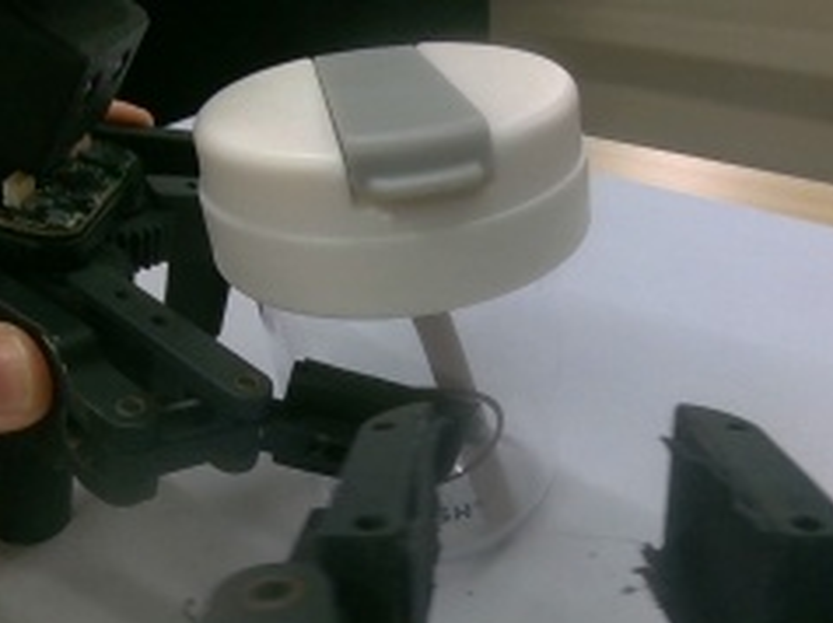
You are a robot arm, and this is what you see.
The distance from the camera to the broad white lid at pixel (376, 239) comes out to 13.2 centimetres.
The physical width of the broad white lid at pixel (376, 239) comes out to 7.2 centimetres.
